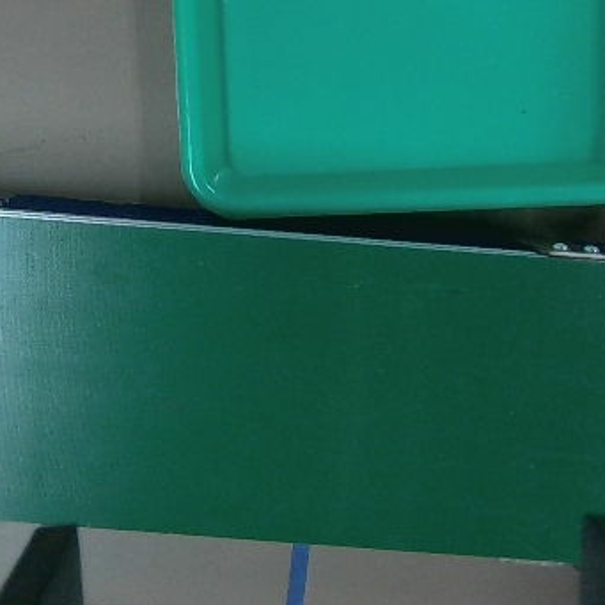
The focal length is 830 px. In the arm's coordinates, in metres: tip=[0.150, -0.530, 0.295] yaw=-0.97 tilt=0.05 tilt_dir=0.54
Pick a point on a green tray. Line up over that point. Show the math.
Green tray: pixel (424, 2)
Where the gripper would land: (290, 332)
Gap right in the picture ~ 0.076 m
Gap up in the picture ~ 0.164 m
Picture right, in the arm's axes = (cos(yaw), sin(yaw)) = (cos(-0.97), sin(-0.97)) = (0.565, -0.825)
Picture up, in the arm's axes = (-sin(yaw), cos(yaw)) = (0.825, 0.565)
Move = gap right * picture right + gap up * picture up = 0.076 * (0.565, -0.825) + 0.164 * (0.825, 0.565) = (0.178, 0.030) m
New position = tip + move = (0.150, -0.530) + (0.178, 0.030) = (0.328, -0.500) m
Distance to move = sqrt(0.178**2 + 0.030**2) = 0.181 m
Lined up before the move (within 0.02 m)? 0.181 >= 0.02, so no
